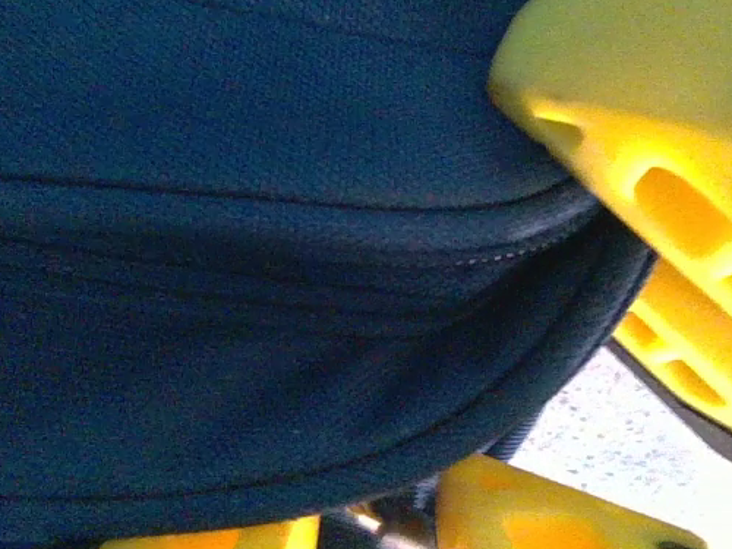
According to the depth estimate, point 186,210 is 61 mm from the camera.
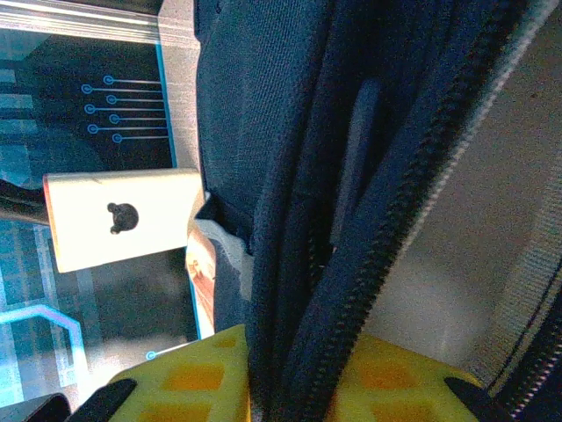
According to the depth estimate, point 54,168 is 606 mm from the camera.
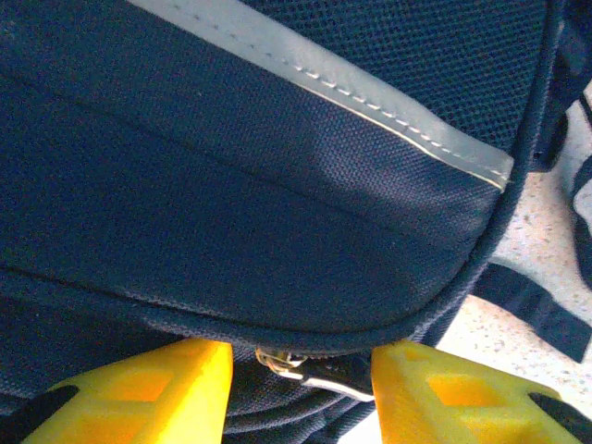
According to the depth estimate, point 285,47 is 72 mm from the camera.
